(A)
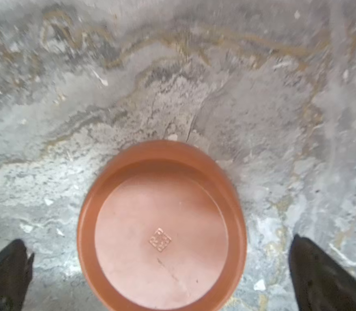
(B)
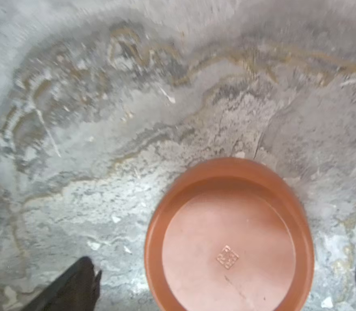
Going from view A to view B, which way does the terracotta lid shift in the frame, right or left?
right
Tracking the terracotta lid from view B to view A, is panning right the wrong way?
yes
